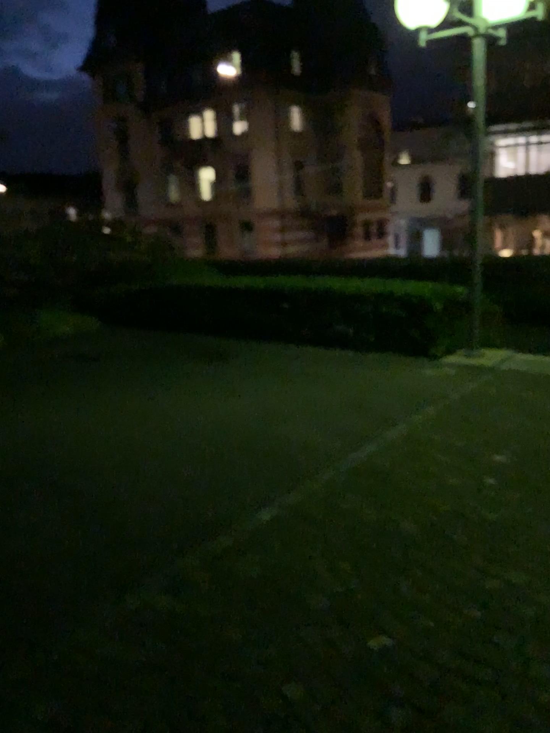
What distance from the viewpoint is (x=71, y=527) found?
3201 millimetres

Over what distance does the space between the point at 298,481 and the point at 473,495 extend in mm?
980

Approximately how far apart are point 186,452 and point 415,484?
5.10ft

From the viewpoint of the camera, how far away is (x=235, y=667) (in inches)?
84.4

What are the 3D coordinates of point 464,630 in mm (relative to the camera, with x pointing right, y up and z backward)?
(701, -1002, -2293)

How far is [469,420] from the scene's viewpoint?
4598 mm

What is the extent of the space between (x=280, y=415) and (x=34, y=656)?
2.91 metres

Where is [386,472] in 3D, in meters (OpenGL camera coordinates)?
(0.68, -0.68, -3.72)

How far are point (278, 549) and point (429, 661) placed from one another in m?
0.93

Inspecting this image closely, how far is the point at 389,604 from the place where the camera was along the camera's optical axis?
8.07ft

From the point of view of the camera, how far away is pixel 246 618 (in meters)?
2.41

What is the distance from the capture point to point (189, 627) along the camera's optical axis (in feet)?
7.78

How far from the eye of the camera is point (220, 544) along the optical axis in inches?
117

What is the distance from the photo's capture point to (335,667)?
6.95 feet

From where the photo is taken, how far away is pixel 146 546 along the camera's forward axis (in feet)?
9.74

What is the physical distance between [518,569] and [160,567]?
1.56 metres

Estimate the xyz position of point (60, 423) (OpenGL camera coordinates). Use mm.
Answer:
(-1700, -520, -4949)
